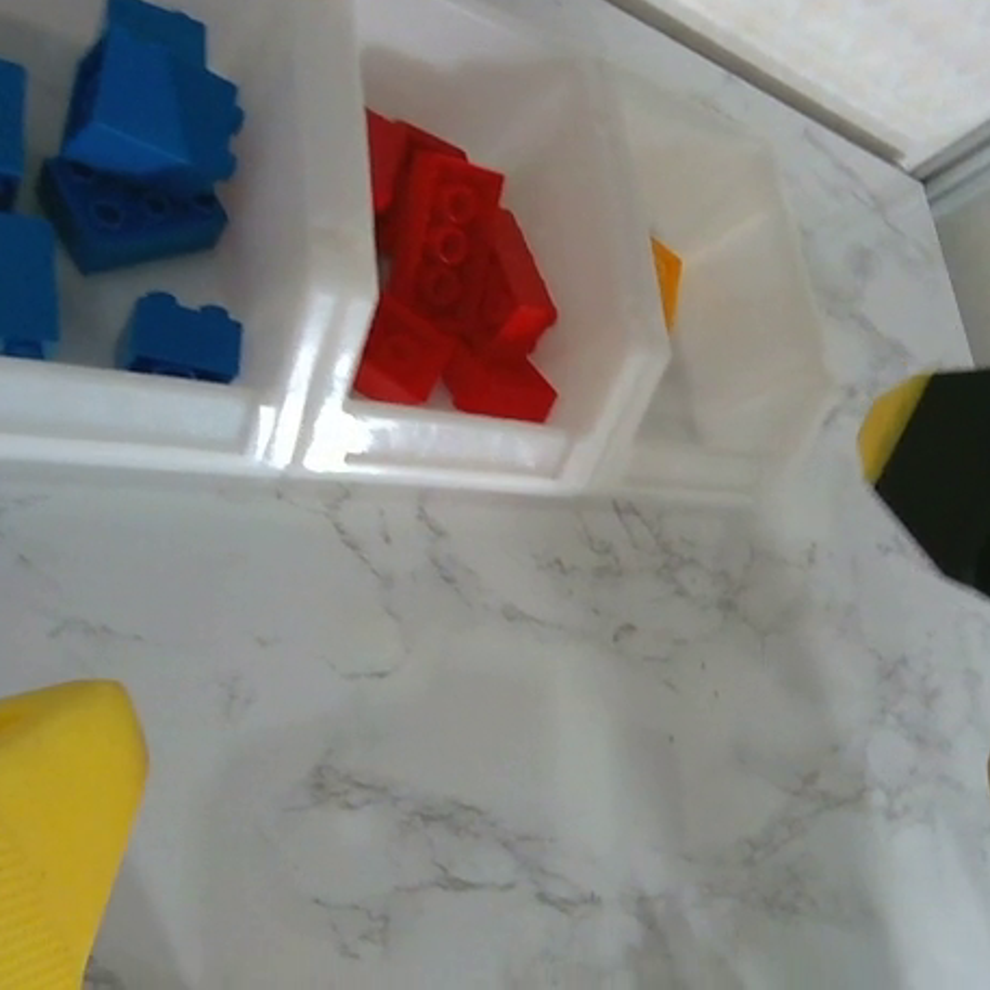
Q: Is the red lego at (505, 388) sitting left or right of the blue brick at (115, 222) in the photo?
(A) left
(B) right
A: B
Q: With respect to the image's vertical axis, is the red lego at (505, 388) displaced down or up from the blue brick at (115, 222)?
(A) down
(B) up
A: A
